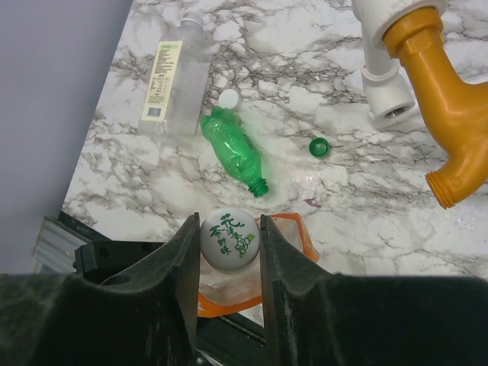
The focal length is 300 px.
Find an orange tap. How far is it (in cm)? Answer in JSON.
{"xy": [453, 104], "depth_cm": 14.0}
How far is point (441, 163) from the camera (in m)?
0.40
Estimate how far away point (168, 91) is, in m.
0.48
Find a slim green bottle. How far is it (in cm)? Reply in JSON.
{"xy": [236, 152], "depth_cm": 45.6}
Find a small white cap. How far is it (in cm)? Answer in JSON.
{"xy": [229, 99], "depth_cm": 52.2}
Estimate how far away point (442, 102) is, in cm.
14.3
